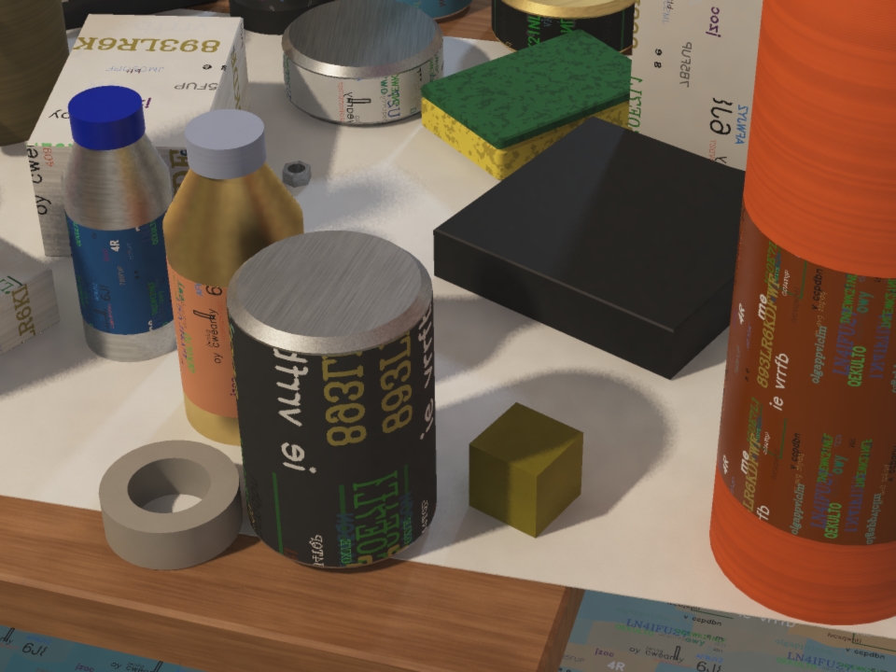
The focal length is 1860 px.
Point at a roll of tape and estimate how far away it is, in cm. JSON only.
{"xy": [176, 529], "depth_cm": 69.6}
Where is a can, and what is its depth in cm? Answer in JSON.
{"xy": [361, 61], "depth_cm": 95.1}
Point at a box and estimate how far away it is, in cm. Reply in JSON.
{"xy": [607, 245], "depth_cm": 83.0}
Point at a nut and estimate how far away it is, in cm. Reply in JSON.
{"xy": [296, 174], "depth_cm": 91.8}
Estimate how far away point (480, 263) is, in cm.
83.4
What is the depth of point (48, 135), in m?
0.843
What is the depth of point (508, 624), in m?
0.682
